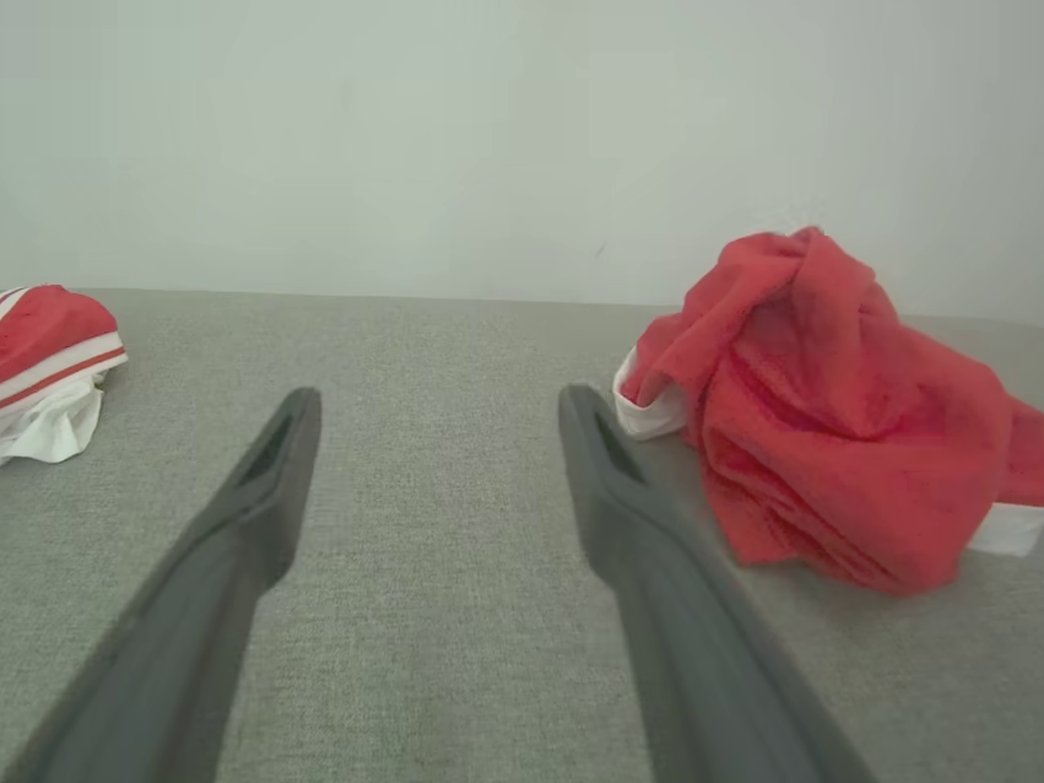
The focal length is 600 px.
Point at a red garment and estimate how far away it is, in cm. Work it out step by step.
Location: (859, 432)
Edges: (736, 551), (918, 332)
Apparent size = √((918 - 736)² + (551 - 332)²) = 285 px
True size ≈ 10.8 cm
Depth = focal length × true size / apparent size = 600 × 10.8 / 285 = 22.7 cm
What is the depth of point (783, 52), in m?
0.56
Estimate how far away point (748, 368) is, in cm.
23.8
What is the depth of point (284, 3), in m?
0.51
